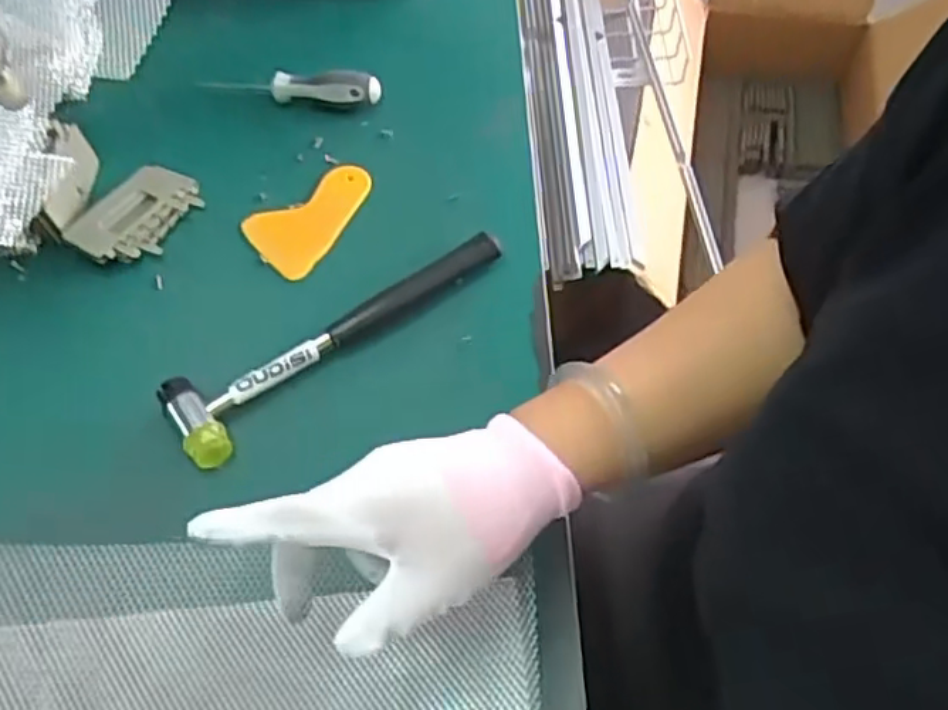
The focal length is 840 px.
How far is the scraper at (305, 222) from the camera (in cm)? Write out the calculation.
Edges: (252, 248), (372, 180)
Actual span ≈ 10.2 cm
Span in pixels = √((372 − 252)² + (248 − 180)²) = 138 px
Depth = focal length × actual span / span in pixels = 840 × 10.2 / 138 = 62.1 cm
